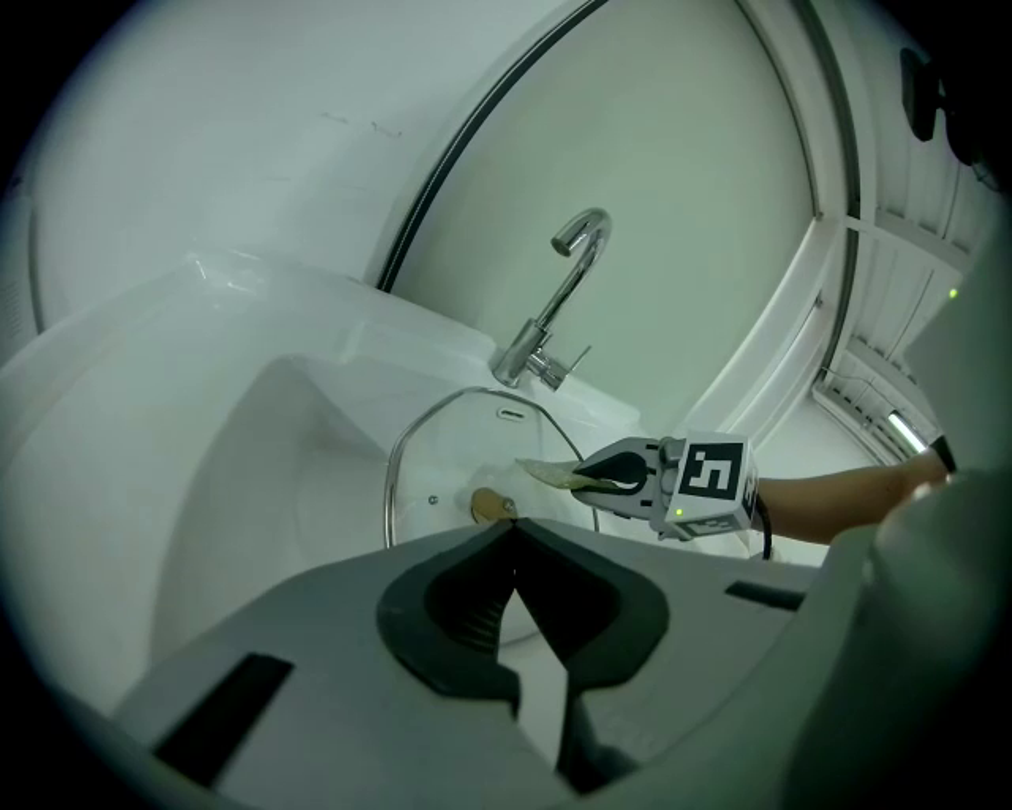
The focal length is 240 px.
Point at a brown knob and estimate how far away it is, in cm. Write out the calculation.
Pixel: (494, 503)
Edge pixels: (470, 505), (514, 505)
Apparent size = 514 − 470 = 44 px
Actual size ≈ 5.8 cm
Distance from the camera = focal length × actual size / apparent size = 240 × 5.8 / 44 = 31.6 cm
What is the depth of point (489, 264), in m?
0.45
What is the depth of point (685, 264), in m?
0.60
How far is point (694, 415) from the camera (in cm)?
121.8
